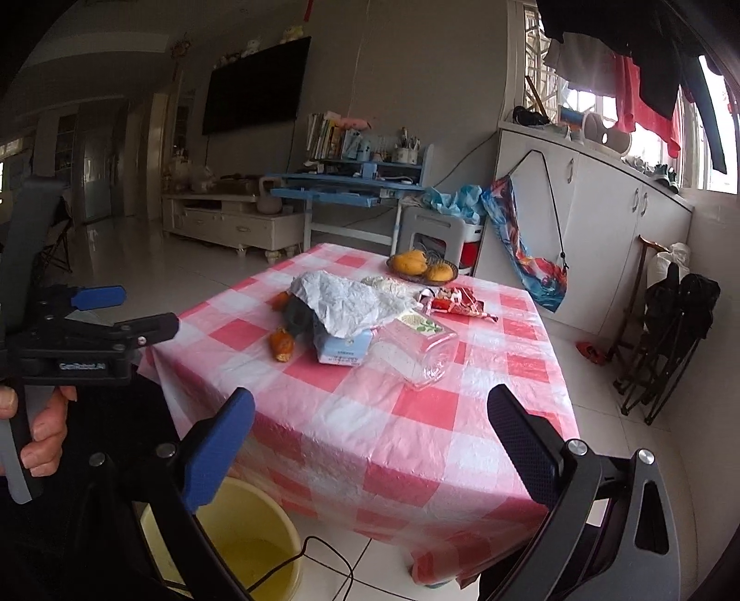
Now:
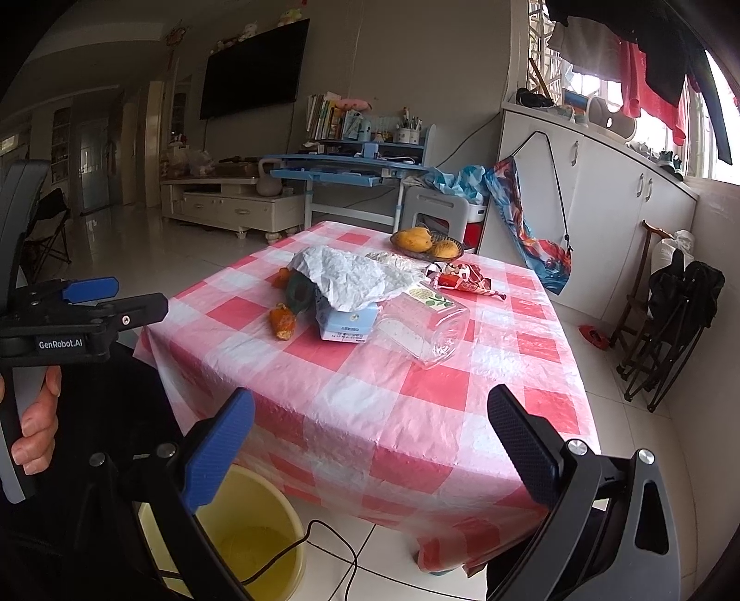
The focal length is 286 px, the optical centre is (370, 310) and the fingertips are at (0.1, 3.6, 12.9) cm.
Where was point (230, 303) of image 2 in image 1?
[232, 324]
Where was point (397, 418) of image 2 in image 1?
[388, 437]
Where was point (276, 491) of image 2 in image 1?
[274, 504]
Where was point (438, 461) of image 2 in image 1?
[426, 477]
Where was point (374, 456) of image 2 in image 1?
[367, 471]
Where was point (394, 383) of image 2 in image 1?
[387, 404]
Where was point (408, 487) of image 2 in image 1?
[400, 501]
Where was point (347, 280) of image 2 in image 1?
[342, 306]
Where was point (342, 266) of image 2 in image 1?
[338, 293]
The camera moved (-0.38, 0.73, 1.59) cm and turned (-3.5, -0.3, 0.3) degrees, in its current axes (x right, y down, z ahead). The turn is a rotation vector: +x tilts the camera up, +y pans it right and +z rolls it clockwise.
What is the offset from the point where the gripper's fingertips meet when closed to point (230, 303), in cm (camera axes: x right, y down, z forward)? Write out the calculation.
In image 1: (232, 324)
Lens distortion: small
With the camera's turn undone = (232, 324) rotated by (3.5, 0.3, -0.3) degrees = (234, 307)
Shift in x = 234 - 230 = 4 px, too small to triangulate
Depth ≈ 31.0 cm
Right of the camera ≈ -16.6 cm
Down from the camera ≈ -0.8 cm
From the fingertips = (right, down, depth) - fingertips = (-16.6, -0.8, 31.0) - (0.1, 3.6, 12.9) = (-16.7, -4.4, 18.1) cm
Between the fingers? no
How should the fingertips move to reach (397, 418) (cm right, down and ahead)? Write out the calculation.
In image 1: (388, 437)
Lens distortion: small
With the camera's turn undone = (388, 437) rotated by (3.5, 0.3, -0.3) degrees = (390, 417)
Shift in x = 390 - 397 = -7 px, too small to triangulate
Depth ≈ 20.1 cm
Right of the camera ≈ 2.0 cm
Down from the camera ≈ 8.0 cm
From the fingertips = (right, down, depth) - fingertips = (2.0, 8.0, 20.1) - (0.1, 3.6, 12.9) = (1.9, 4.4, 7.2) cm
Between the fingers? no
